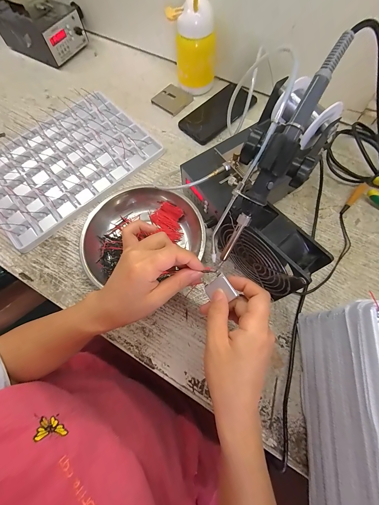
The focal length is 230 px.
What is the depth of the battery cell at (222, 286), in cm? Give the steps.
Edge pixels: (212, 280), (230, 302)
Actual span ~ 3.1 cm
Span in the image = sqrt((230 - 212)**2 + (302 - 280)**2) = 28 px
Depth = focal length * actual span / span in the image = 230 * 3.1 / 28 = 25.5 cm
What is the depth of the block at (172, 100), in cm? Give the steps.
Edge pixels: (151, 101), (193, 97)
Actual span ~ 9.2 cm
Span in the image = sqrt((193 - 151)**2 + (101 - 97)**2) = 42 px
Depth = focal length * actual span / span in the image = 230 * 9.2 / 42 = 50.4 cm
